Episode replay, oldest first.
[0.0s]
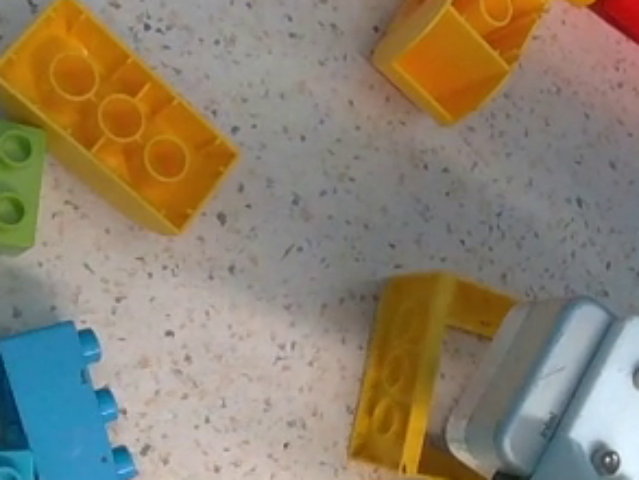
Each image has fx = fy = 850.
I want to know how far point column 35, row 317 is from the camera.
23.5 cm
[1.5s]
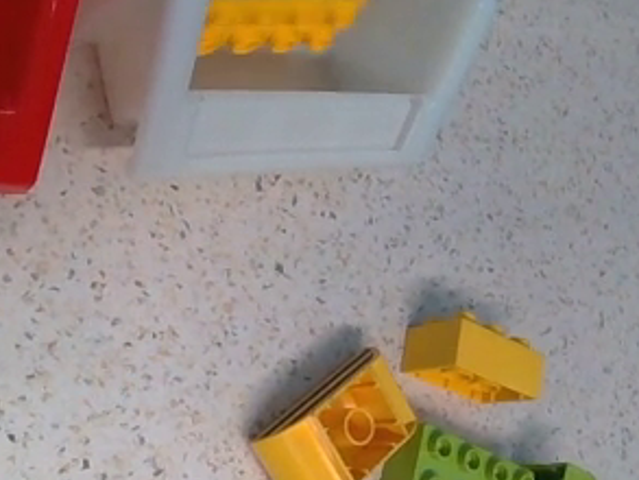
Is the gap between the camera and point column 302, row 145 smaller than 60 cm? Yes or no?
yes
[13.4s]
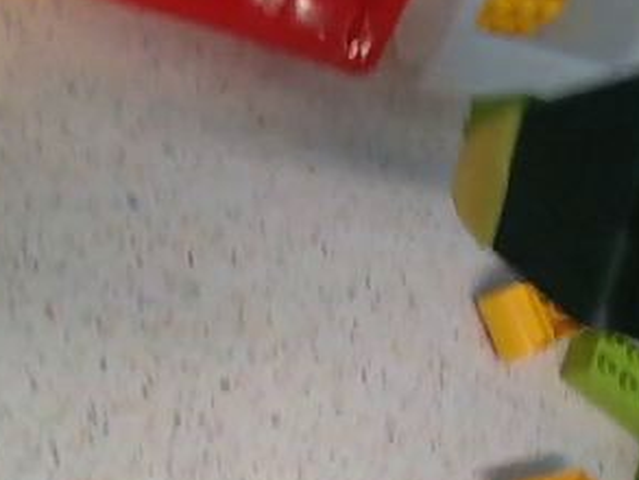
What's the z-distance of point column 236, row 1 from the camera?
31.4 cm
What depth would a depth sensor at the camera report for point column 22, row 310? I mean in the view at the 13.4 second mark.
27.7 cm
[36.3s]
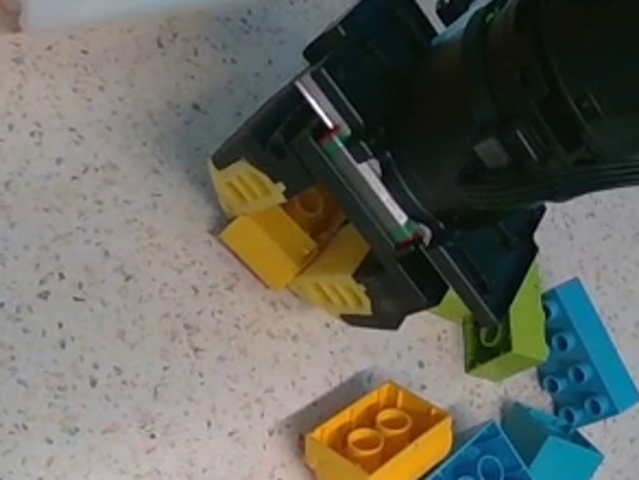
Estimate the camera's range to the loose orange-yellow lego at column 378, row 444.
30.6 cm
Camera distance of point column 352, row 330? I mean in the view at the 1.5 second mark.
32.8 cm
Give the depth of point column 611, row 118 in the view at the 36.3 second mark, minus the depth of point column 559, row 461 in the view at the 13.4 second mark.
-17.6 cm
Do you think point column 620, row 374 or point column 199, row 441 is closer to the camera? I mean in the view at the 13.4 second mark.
point column 199, row 441
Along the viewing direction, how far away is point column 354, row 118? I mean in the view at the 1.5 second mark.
29.6 cm
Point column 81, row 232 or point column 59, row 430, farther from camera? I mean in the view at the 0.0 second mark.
point column 81, row 232
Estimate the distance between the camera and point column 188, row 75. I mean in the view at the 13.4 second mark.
33.8 cm
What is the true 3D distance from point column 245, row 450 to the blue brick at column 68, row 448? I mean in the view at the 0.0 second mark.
7.0 cm
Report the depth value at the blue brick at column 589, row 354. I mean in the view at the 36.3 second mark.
37.5 cm
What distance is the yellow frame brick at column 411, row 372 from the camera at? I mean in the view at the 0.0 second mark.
25.9 cm
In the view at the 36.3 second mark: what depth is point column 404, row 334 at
36.6 cm
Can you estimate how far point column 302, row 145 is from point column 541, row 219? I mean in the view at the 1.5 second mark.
16.8 cm
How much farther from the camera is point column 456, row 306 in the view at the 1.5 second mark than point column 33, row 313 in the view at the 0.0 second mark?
12.9 cm
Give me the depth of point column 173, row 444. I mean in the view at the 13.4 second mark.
29.1 cm
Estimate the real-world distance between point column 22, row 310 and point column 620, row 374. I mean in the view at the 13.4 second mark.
27.3 cm
